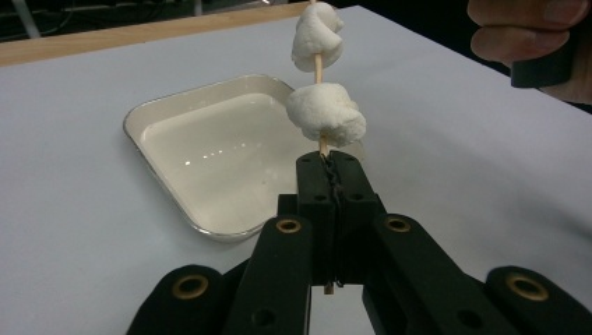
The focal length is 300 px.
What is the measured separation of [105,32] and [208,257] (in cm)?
37.1

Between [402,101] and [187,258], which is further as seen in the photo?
[402,101]

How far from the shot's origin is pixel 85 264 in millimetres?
171

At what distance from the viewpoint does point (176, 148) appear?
24.2cm

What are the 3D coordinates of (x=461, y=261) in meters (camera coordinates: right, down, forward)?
(0.114, 0.065, 0.207)

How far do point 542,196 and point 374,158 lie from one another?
15.3 centimetres

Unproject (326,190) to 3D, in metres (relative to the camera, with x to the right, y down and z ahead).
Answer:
(0.008, 0.006, 0.086)

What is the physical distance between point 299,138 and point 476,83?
0.290 m

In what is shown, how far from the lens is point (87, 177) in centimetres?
21.2

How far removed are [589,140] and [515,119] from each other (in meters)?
0.082

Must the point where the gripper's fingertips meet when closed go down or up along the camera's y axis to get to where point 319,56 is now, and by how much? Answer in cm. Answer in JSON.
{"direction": "up", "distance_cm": 6.3}

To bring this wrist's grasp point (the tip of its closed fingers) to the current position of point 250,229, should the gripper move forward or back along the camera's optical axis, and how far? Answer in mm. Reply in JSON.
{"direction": "forward", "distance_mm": 72}

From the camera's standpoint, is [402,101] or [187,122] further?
[402,101]

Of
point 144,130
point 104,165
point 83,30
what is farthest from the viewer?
point 83,30

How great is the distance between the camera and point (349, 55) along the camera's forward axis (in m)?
0.409

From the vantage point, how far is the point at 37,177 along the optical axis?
20.6cm

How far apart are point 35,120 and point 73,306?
6.67 inches

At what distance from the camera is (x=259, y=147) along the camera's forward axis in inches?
10.07

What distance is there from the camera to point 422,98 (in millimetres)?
356

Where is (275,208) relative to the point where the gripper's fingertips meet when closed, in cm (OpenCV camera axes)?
(-2.4, 2.1, 10.0)

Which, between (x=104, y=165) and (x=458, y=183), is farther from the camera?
(x=458, y=183)

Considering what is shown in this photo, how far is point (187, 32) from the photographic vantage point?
0.421 meters

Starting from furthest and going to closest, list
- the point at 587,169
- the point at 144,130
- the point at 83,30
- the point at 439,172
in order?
1. the point at 83,30
2. the point at 587,169
3. the point at 439,172
4. the point at 144,130

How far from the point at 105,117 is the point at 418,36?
0.468 meters

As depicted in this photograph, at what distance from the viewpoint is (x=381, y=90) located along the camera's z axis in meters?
0.356

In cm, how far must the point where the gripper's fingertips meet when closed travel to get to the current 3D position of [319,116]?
2.8

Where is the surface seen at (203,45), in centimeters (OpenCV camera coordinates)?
(-11.4, -15.0, 37.0)
